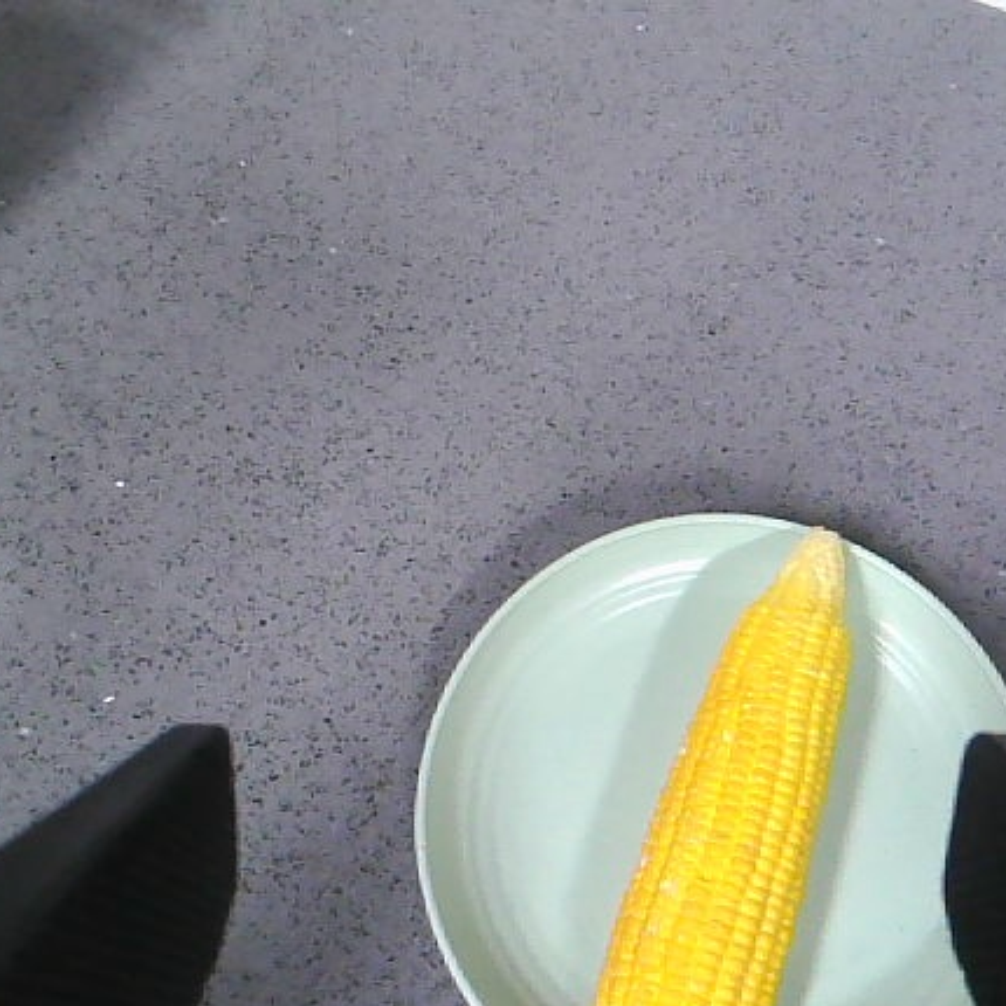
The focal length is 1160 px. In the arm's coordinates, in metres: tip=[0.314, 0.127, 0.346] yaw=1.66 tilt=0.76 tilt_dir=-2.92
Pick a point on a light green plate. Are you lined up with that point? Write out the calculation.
Light green plate: pixel (569, 700)
Spot straight below the gripper: (677, 927)
Gap right in the image ~ -0.038 m
Gap up in the image ~ 0.076 m
Image right, in the arm's axes = (cos(yaw), sin(yaw)) = (cos(1.66), sin(1.66)) = (-0.089, 0.996)
Image up, in the arm's axes = (-sin(yaw), cos(yaw)) = (-0.996, -0.089)
Move = gap right * image right + gap up * image up = -0.038 * (-0.089, 0.996) + 0.076 * (-0.996, -0.089) = (-0.072, -0.045) m
Goal = tip + move = (0.314, 0.127) + (-0.072, -0.045) = (0.242, 0.082) m
Length of the move = sqrt((-0.072)**2 + (-0.045)**2) = 0.085 m
Lined up (within 0.02 m)? 0.085 >= 0.02, so no
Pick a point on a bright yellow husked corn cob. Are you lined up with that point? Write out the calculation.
Bright yellow husked corn cob: pixel (705, 925)
Spot straight below the gripper: (677, 927)
Gap right in the image ~ 0.007 m
Gap up in the image ~ 0.001 m
Image right, in the arm's axes = (cos(yaw), sin(yaw)) = (cos(1.66), sin(1.66)) = (-0.089, 0.996)
Image up, in the arm's axes = (-sin(yaw), cos(yaw)) = (-0.996, -0.089)
Move = gap right * image right + gap up * image up = 0.007 * (-0.089, 0.996) + 0.001 * (-0.996, -0.089) = (-0.002, 0.007) m
Goal = tip + move = (0.314, 0.127) + (-0.002, 0.007) = (0.312, 0.134) m
Length of the move = sqrt((-0.002)**2 + 0.007**2) = 0.007 m
Lined up (within 0.02 m)? 0.007 < 0.02, so yes
